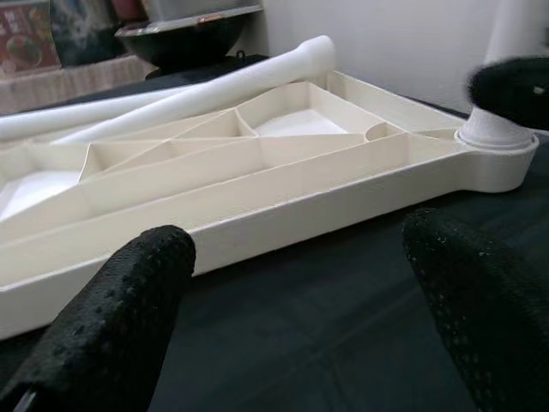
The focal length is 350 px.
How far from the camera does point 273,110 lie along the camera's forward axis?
1.381ft

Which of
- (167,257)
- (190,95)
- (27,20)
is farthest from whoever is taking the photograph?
(27,20)

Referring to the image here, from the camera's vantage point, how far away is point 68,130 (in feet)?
1.356

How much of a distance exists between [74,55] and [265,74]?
0.871 m

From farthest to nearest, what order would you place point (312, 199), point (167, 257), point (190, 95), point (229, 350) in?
point (190, 95), point (312, 199), point (229, 350), point (167, 257)

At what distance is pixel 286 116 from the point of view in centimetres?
42.6

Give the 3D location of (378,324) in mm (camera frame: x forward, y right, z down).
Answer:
(169, 49, 58)

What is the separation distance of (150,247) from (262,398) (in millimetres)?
100

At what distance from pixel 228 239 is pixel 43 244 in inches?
4.68

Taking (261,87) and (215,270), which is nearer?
(215,270)

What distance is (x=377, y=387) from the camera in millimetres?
143

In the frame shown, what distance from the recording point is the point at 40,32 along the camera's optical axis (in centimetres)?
98.2

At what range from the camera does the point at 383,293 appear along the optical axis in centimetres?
18.4

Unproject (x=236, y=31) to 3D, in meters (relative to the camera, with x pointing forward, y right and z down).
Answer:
(0.847, -0.097, -0.418)

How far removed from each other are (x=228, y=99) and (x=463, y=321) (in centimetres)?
39.0

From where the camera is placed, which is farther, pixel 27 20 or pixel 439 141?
pixel 27 20

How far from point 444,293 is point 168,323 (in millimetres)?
64

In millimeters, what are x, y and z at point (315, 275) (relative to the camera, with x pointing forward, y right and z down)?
(203, 22, 41)

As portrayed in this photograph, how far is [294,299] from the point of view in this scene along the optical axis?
190 millimetres

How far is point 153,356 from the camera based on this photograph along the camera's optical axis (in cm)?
7.3

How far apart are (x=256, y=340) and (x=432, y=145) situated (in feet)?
0.621

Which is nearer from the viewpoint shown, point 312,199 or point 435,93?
point 312,199

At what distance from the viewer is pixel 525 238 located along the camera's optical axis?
8.10 inches
